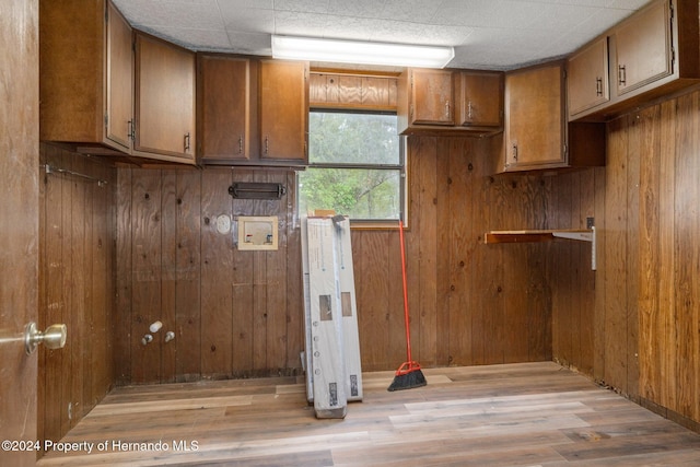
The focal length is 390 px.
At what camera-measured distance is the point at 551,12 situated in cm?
228

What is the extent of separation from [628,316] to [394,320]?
5.51ft

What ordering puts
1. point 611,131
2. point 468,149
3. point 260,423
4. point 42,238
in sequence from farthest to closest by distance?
point 468,149
point 611,131
point 260,423
point 42,238

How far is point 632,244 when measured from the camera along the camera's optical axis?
2.68 metres

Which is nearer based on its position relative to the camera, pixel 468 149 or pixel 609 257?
pixel 609 257

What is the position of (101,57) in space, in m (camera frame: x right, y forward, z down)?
(-1.32, 2.06, -0.94)

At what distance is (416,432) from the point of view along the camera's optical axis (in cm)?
227

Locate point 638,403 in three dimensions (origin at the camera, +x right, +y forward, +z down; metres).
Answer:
(1.96, 2.64, 1.15)

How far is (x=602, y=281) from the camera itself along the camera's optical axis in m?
2.94

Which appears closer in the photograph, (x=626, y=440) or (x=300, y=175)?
(x=626, y=440)

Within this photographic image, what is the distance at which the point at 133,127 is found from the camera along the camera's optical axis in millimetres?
2420

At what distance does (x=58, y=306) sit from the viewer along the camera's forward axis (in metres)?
2.18

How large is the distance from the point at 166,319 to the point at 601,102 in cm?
349

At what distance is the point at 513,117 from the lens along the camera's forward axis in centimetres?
304

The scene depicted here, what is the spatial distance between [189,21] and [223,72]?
1.45 feet

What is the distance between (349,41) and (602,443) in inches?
113

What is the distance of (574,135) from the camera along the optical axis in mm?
2865

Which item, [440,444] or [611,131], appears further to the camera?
[611,131]

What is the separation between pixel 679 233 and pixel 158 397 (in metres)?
3.59

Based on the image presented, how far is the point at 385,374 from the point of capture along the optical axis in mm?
3180

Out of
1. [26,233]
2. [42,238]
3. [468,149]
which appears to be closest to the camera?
[26,233]

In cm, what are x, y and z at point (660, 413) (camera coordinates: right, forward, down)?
(198, 248, 115)

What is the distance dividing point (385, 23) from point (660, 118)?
1850mm
